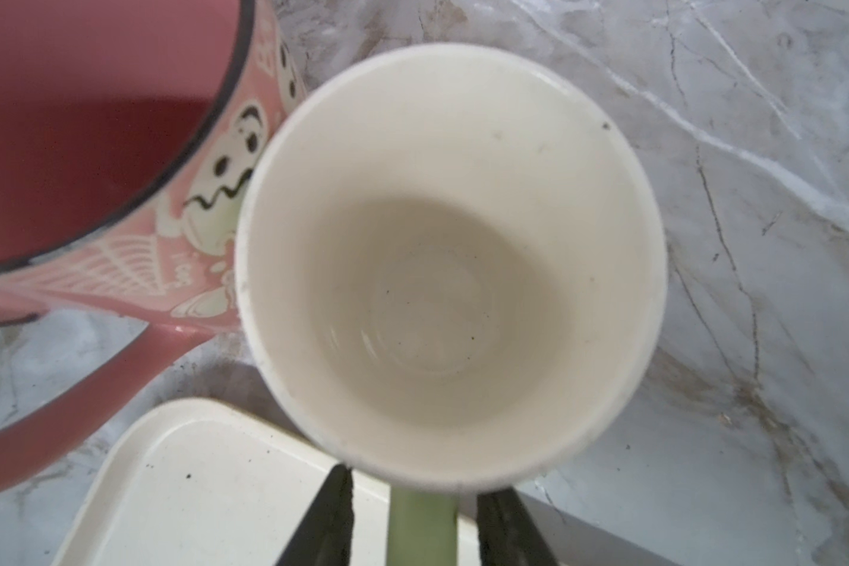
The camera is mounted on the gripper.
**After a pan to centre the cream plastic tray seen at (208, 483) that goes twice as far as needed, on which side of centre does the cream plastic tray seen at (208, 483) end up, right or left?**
right

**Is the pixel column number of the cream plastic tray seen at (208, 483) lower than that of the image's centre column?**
yes

